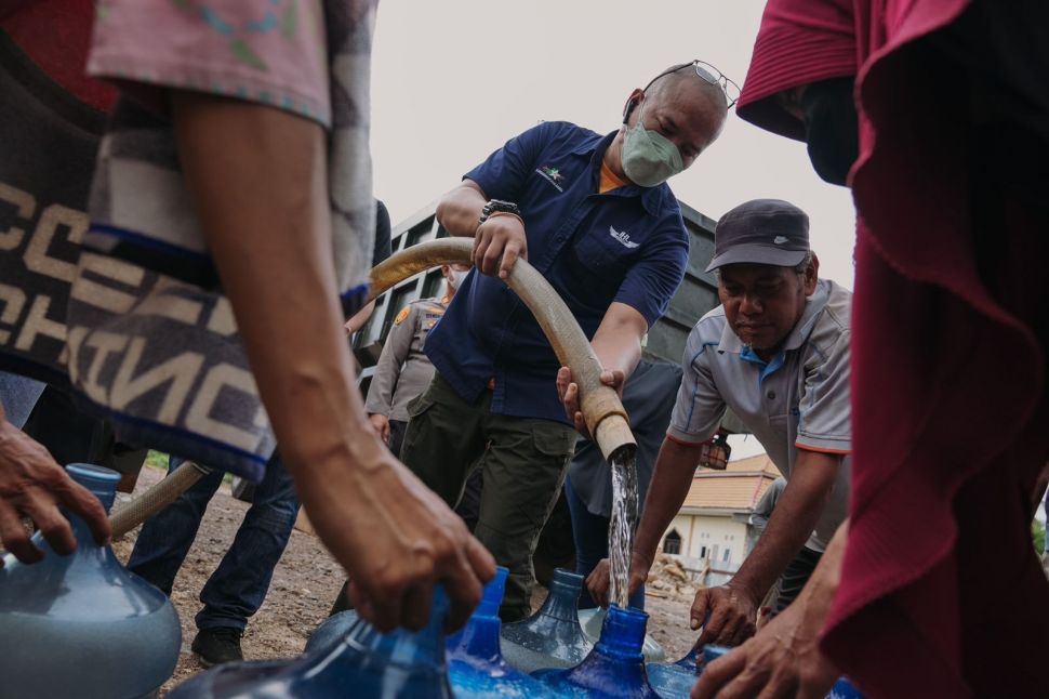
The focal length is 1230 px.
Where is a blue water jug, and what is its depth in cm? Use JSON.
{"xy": [549, 630], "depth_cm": 197.4}
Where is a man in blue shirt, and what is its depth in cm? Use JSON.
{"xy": [587, 265], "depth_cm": 274.7}
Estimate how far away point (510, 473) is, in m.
2.666
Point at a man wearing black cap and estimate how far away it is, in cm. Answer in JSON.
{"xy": [770, 397], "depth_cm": 281.6}
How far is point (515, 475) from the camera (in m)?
2.662
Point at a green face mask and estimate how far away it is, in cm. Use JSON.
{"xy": [649, 155], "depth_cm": 270.9}
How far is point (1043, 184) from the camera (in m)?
1.408
